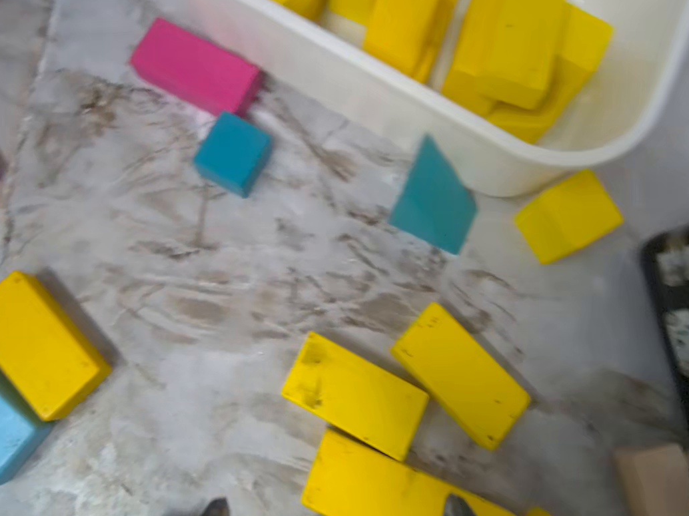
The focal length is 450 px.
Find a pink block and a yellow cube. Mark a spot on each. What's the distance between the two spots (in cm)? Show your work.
Pink block: pixel (176, 60), depth ≈ 22.7 cm
Yellow cube: pixel (571, 215), depth ≈ 20.8 cm
Offset in the image plane ≈ 20.4 cm
Depth offset = 22.7 - 20.8 = 1.9 cm
Total distance = √(offset in the image plane² + depth offset²) = √(20.4² + 1.9²) = 20.5 cm
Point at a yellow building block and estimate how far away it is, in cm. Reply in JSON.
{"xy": [29, 337], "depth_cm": 19.5}
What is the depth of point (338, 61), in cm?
18.3
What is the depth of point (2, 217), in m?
0.219
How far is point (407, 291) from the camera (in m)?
0.225
